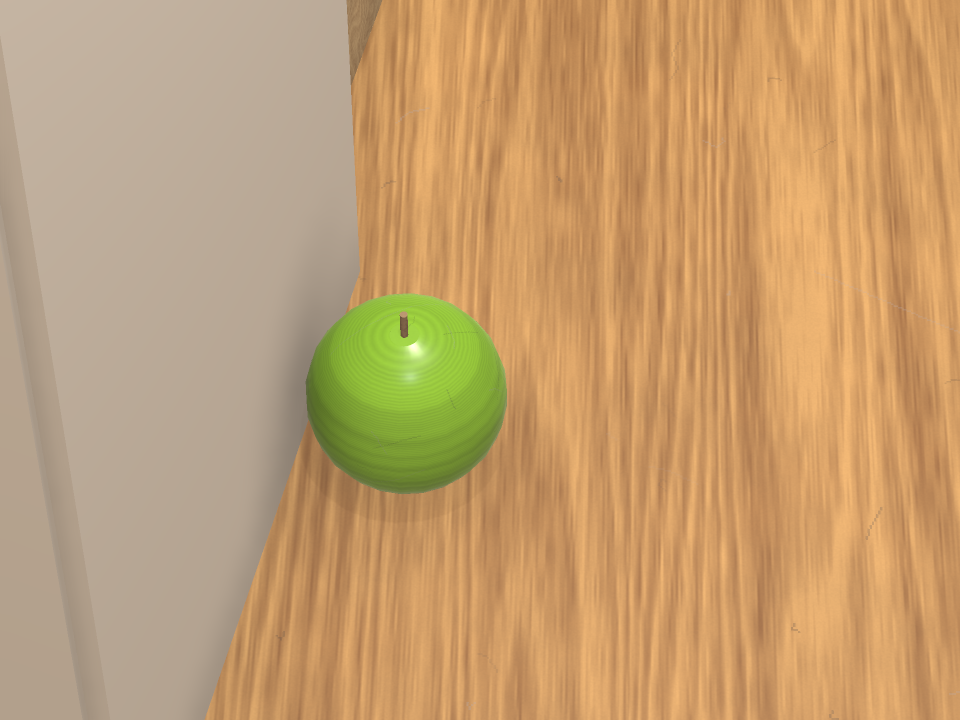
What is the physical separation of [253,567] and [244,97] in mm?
192

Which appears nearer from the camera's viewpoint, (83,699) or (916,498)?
(83,699)

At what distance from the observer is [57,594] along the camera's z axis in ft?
3.009

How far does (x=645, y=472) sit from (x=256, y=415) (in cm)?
14.2

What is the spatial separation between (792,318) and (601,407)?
7.6cm

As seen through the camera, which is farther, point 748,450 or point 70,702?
point 748,450

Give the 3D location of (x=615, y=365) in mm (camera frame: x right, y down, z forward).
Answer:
(46, 2, 1176)

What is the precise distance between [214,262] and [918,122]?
35.1 centimetres

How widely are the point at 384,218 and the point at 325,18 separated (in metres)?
0.155

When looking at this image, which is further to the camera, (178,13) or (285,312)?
(285,312)

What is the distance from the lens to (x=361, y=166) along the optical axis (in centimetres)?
123.4

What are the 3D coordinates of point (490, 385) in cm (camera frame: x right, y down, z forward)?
(0.3, 0.8, 111.3)

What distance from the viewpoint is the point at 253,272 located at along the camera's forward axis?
1.041m

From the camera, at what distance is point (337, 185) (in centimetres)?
113.9

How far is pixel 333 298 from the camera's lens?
1.166 m

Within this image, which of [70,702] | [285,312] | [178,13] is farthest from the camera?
[285,312]

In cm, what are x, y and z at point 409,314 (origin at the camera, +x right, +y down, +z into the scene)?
(-2.3, -1.5, 111.4)

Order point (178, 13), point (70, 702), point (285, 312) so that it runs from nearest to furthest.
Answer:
point (178, 13) < point (70, 702) < point (285, 312)

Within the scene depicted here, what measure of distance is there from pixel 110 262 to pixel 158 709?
19.2 cm

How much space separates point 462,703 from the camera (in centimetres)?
109.1

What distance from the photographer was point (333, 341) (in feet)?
3.661

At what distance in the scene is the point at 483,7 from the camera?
1.283 m

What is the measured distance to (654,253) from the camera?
120.7 cm
